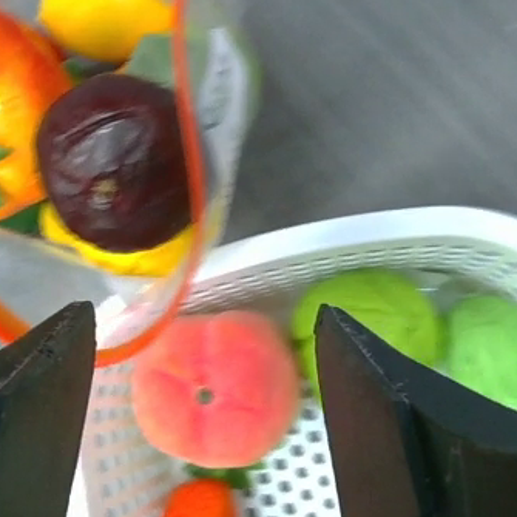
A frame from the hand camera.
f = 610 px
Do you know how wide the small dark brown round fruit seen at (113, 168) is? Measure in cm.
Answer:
3.8
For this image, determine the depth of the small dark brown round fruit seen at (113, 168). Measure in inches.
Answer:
6.0
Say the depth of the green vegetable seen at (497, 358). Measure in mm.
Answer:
261
